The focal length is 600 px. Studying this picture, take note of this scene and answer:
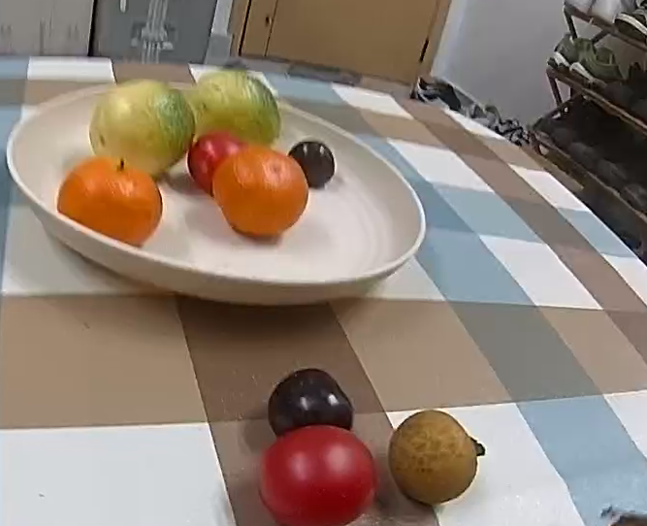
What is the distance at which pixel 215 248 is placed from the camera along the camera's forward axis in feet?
0.97

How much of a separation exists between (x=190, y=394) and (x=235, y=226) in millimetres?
110

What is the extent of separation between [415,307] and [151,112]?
0.566ft

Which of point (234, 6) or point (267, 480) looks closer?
point (267, 480)

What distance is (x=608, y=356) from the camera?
0.35m

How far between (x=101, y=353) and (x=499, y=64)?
104.56 inches

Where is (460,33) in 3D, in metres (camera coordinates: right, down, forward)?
(0.713, -1.136, 2.760)

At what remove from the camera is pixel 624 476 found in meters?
0.26

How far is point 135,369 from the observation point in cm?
21.8

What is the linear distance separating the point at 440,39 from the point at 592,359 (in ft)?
9.00

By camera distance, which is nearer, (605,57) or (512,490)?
(512,490)

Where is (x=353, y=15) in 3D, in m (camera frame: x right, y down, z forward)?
(0.184, -1.134, 2.580)

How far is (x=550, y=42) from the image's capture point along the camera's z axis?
225.2cm

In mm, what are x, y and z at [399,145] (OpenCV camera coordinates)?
(70, -105, 525)

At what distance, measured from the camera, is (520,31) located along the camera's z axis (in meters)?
2.39

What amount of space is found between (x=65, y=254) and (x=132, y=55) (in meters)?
1.73

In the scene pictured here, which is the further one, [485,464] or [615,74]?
[615,74]

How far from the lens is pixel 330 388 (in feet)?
0.68

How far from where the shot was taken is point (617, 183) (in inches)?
69.77

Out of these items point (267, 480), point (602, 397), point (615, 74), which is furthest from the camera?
point (615, 74)

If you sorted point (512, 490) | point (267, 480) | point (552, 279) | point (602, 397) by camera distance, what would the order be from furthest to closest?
point (552, 279) > point (602, 397) > point (512, 490) > point (267, 480)

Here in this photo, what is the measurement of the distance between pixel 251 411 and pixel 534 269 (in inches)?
10.56

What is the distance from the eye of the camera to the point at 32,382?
0.20m
